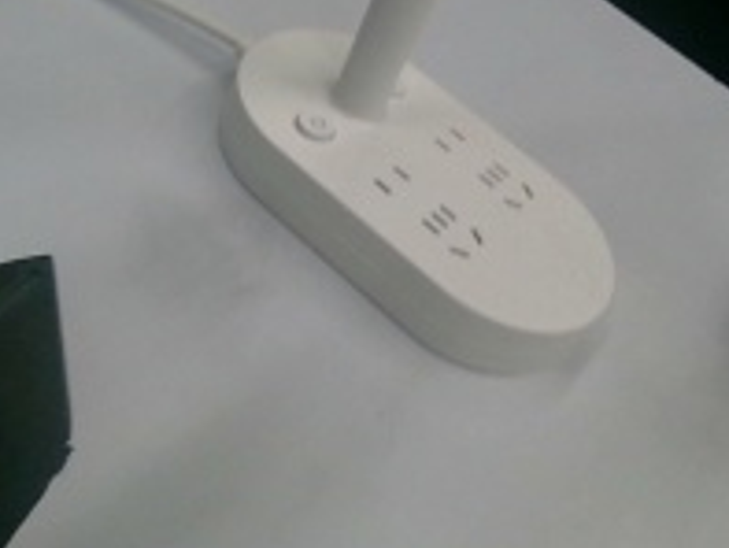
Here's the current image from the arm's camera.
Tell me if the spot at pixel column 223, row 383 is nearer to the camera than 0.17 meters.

no

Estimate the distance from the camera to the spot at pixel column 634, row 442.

Somewhere near 0.313 meters.

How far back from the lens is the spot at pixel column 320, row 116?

0.314 meters from the camera.

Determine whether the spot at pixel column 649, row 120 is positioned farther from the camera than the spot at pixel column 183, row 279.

yes

